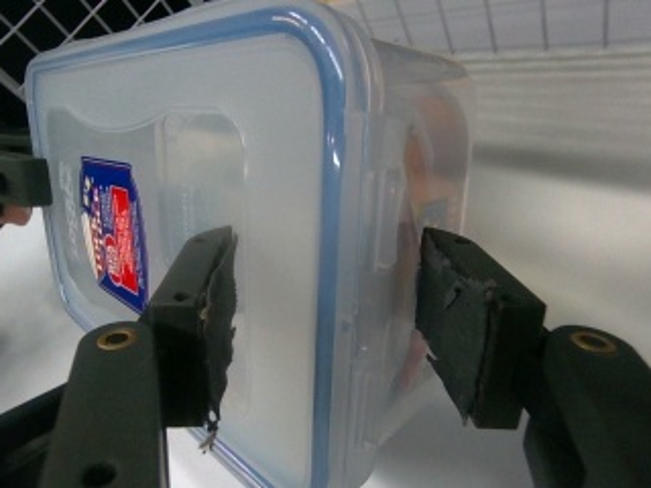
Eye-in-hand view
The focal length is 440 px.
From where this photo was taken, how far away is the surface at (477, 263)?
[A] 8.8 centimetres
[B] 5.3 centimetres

A

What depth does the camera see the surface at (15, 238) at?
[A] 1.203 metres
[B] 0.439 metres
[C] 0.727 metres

B

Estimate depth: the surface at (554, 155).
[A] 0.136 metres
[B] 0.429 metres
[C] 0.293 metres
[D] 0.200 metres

D

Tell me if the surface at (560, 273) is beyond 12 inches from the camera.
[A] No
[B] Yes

A

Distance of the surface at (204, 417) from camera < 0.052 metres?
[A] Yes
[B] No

B

